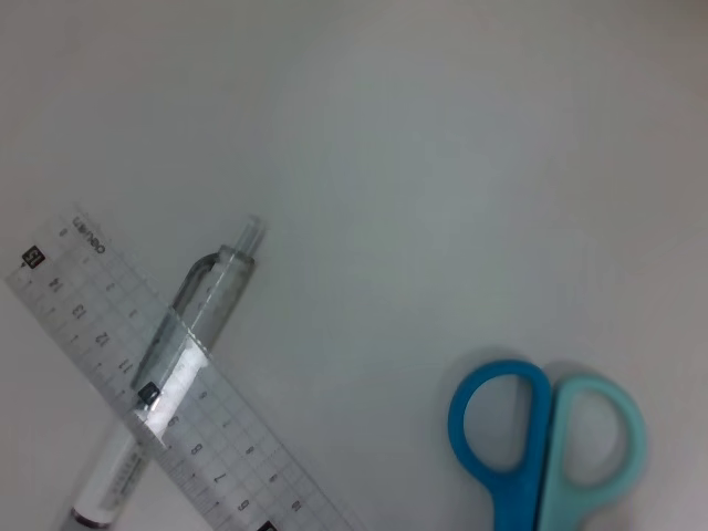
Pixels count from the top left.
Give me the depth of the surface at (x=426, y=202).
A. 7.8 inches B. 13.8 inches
A
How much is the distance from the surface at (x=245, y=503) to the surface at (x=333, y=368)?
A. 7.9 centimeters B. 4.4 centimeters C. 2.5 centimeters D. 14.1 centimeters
B
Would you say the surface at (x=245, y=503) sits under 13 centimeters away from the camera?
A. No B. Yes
A
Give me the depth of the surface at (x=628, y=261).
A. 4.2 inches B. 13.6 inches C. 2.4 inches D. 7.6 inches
D
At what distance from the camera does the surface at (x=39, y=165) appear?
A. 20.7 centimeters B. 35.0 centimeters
A
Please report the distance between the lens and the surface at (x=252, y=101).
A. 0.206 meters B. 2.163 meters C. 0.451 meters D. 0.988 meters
A
